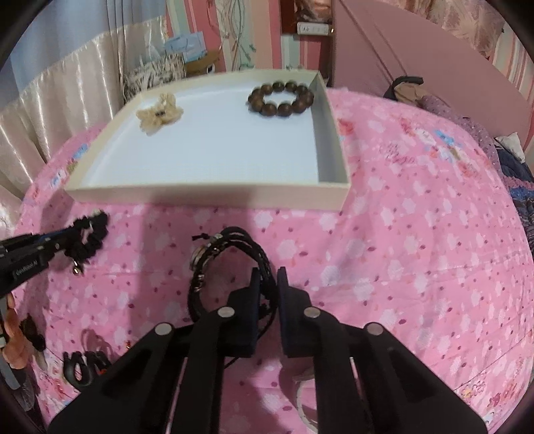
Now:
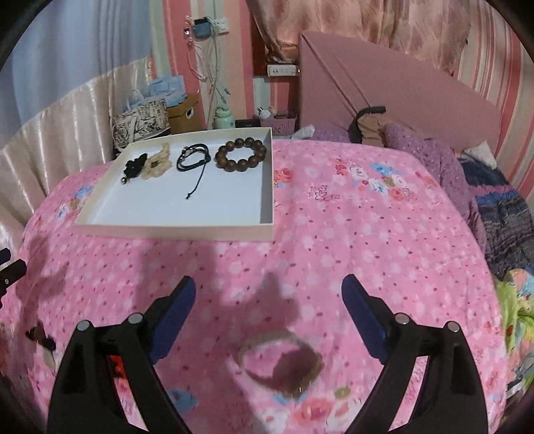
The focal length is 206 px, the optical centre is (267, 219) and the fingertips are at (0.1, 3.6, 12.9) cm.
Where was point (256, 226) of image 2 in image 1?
[320, 187]
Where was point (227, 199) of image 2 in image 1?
[267, 149]
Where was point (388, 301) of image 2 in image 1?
[468, 302]
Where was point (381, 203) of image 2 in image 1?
[455, 176]
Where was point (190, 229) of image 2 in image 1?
[219, 189]
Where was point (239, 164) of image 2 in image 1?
[280, 108]
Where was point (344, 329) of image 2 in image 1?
[427, 341]
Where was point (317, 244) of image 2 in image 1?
[397, 220]
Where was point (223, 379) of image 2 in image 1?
[264, 416]
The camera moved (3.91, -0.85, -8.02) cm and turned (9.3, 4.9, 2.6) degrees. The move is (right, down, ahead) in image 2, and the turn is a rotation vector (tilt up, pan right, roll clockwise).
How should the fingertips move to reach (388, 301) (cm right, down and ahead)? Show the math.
Same point in image 1: (468, 302)
Lens distortion: too large to triangulate
Depth: about 18.4 cm
Right of the camera: about 13.2 cm
Down from the camera: about 9.0 cm
From the fingertips = (right, down, depth) - fingertips = (13.2, 9.0, 18.4) - (0.1, 3.6, 12.9) = (13.1, 5.4, 5.5) cm
Between the fingers? no
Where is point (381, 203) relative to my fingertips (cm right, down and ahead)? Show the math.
Same point in image 1: (455, 176)
Lens distortion: too large to triangulate
Depth: about 27.1 cm
Right of the camera: about 16.9 cm
Down from the camera: about -2.3 cm
From the fingertips = (right, down, depth) - fingertips = (16.9, -2.3, 27.1) - (0.1, 3.6, 12.9) = (16.8, -5.9, 14.2) cm
Between the fingers? no
